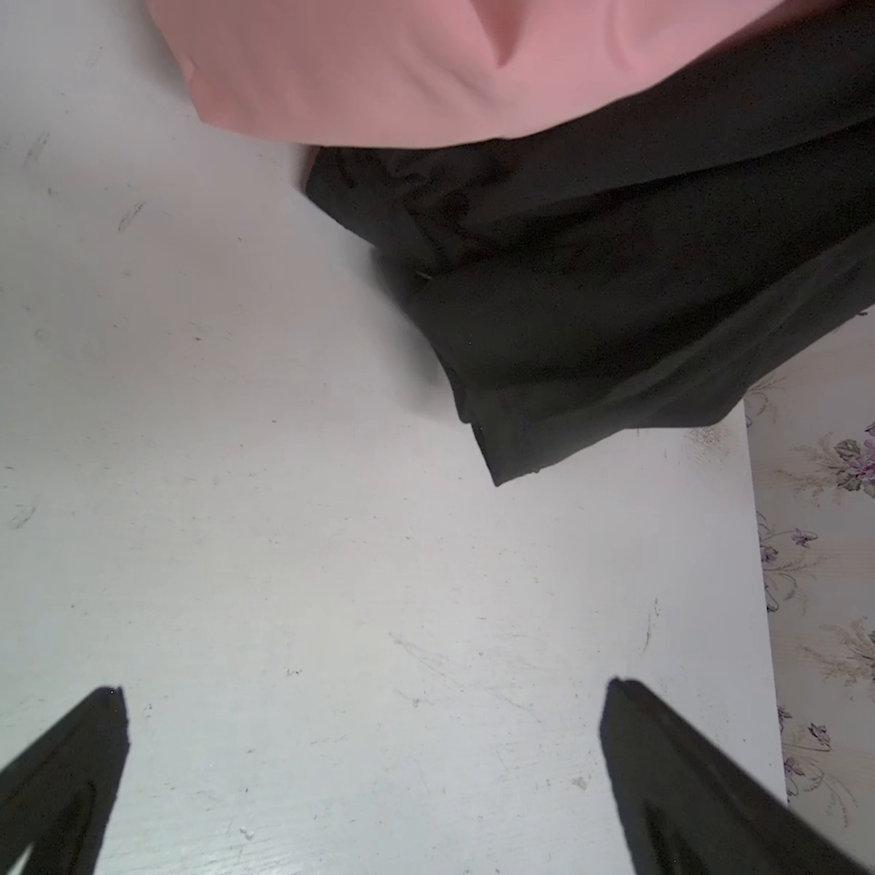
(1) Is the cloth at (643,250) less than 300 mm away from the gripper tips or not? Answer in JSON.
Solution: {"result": true}
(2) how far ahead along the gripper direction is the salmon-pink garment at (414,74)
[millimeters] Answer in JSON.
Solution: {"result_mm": 131}
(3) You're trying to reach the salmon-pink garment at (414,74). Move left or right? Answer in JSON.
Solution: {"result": "right"}
